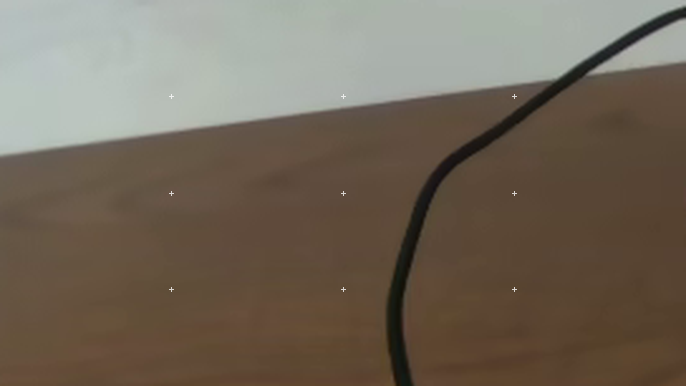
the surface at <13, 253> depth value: 55 cm
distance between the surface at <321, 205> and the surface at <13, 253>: 21 cm
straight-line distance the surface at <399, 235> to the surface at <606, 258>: 12 cm
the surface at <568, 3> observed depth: 59 cm
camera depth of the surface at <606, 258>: 41 cm
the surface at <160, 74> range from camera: 65 cm
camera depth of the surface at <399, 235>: 47 cm
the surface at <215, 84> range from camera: 65 cm
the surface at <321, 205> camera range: 52 cm
